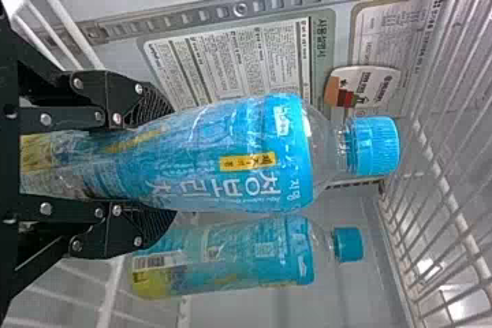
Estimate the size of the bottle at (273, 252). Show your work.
True size: about 19.8 cm
Edges: (131, 265), (361, 244)
Size in the image = sqrt((361 - 131)^2 + (265 - 244)^2) = 231 px
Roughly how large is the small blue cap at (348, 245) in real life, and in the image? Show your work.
True size: about 2.8 cm
Edges: (348, 228), (348, 261)
Size in the image = 261 - 228 = 33 px
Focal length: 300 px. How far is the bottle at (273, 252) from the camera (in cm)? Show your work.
Distance = focal length * true size / size in the image = 300 * 19.8 / 231 = 25.7 cm
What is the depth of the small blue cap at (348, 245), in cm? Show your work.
Distance = focal length * true size / size in the image = 300 * 2.8 / 33 = 25.5 cm
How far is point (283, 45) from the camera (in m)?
0.25
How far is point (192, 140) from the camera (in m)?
0.11
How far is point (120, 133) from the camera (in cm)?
13.3
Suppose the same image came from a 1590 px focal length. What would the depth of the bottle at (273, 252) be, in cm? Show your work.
Distance = focal length * true size / size in the image = 1590 * 19.8 / 231 = 136.3 cm
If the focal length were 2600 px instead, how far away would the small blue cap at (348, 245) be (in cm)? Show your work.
Distance = focal length * true size / size in the image = 2600 * 2.8 / 33 = 220.6 cm
